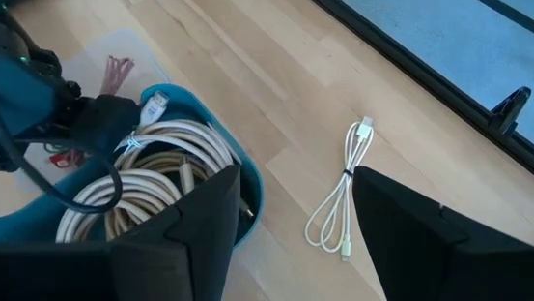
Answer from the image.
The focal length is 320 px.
How far do I shift left or right to line up with the teal basket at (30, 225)?
(a) left by 0.270 metres
(b) right by 0.270 metres
Answer: (a) left by 0.270 metres
If the end effector travels 0.13 metres straight along where it's pointed, does it stop short of the black frame rail?
(a) No
(b) Yes
Answer: (b) Yes
How much further along its pointing direction must the tool tip go to reach the level of the teal basket?
(a) 0.100 metres
(b) 0.055 metres
(c) 0.031 metres
(d) 0.181 metres
Answer: (d) 0.181 metres
From the wrist camera, does the black frame rail show up left or right of the gripper?
(a) left
(b) right
Answer: (b) right
